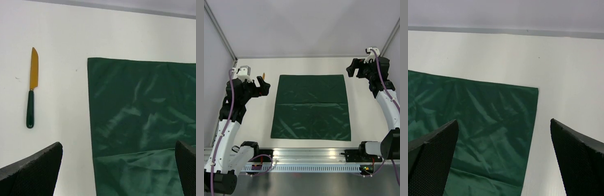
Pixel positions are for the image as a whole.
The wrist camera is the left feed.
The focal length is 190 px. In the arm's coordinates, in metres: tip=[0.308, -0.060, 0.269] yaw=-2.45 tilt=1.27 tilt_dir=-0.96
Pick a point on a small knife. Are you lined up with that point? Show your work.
Small knife: at (31, 88)
Going straight down, the gripper lands at: (85, 174)
Error right in the image ≈ -0.125 m
Error up in the image ≈ 0.175 m
Image right, in the arm's axes = (cos(yaw), sin(yaw)) = (cos(-2.45), sin(-2.45)) = (-0.770, -0.638)
Image up, in the arm's axes = (-sin(yaw), cos(yaw)) = (0.638, -0.770)
Move = error right × image right + error up × image up = -0.125 × (-0.770, -0.638) + 0.175 × (0.638, -0.770) = (0.208, -0.055) m
New position = tip + move = (0.308, -0.060) + (0.208, -0.055) = (0.516, -0.115) m
Length of the move = √(0.208² + (-0.055)²) = 0.215 m
Lined up (within 0.02 m)? 0.215 ≥ 0.02, so no
